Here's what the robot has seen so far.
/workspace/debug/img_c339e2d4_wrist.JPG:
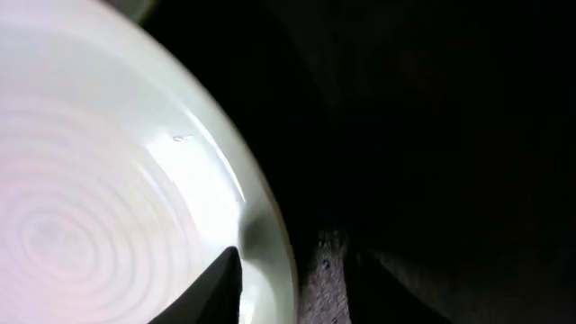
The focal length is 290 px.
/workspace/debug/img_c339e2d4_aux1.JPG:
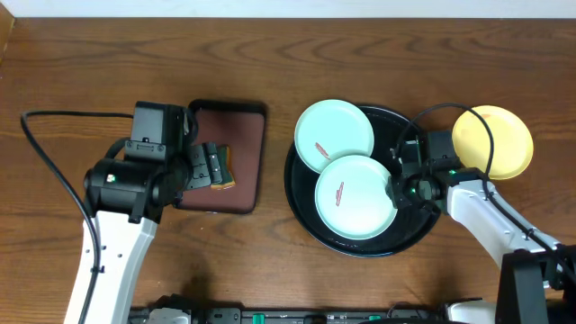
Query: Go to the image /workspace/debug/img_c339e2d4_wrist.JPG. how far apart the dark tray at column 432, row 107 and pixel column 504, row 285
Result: Roughly 6.5 centimetres.
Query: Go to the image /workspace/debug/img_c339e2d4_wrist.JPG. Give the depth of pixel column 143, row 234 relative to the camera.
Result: I'd estimate 11.4 centimetres.
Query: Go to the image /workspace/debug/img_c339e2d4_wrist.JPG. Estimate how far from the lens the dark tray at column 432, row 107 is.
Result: The camera is 9.3 centimetres from the dark tray at column 432, row 107.
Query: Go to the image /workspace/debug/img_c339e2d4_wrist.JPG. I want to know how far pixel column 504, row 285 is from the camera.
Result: 9.7 centimetres or so.
